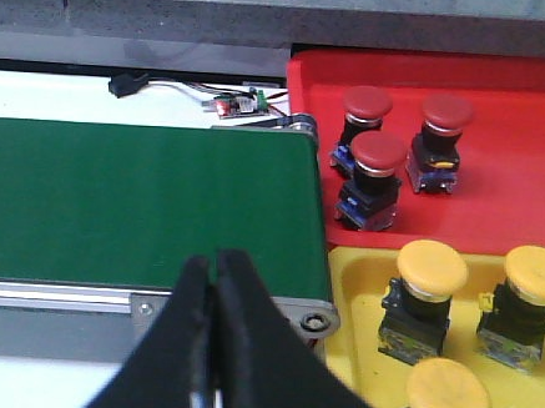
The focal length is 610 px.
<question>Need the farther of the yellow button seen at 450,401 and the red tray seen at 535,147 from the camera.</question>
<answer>Farther: the red tray</answer>
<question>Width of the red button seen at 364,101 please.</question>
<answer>Around 3.5 centimeters across.</answer>
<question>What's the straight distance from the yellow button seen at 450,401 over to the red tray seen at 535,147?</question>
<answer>Straight line: 32.7 centimeters.</answer>
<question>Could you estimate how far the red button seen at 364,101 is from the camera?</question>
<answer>Close to 46.4 centimeters.</answer>
